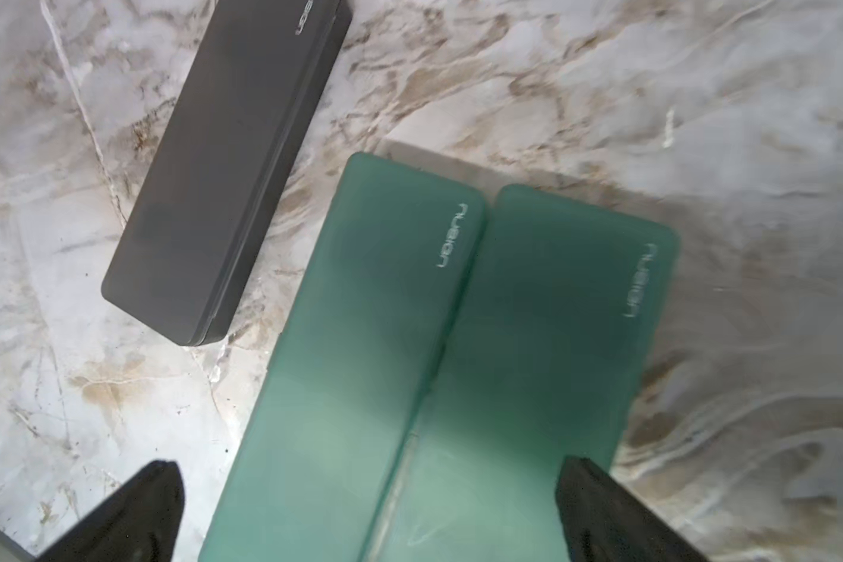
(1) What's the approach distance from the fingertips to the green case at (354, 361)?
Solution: 0.073 metres
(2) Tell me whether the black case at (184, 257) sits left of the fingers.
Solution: Yes
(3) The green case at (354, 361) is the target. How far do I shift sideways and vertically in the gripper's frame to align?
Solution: Left: 0.009 metres, then down: 0.030 metres
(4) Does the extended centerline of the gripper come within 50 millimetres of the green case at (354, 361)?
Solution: Yes
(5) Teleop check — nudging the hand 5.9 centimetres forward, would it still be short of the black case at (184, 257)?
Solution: Yes
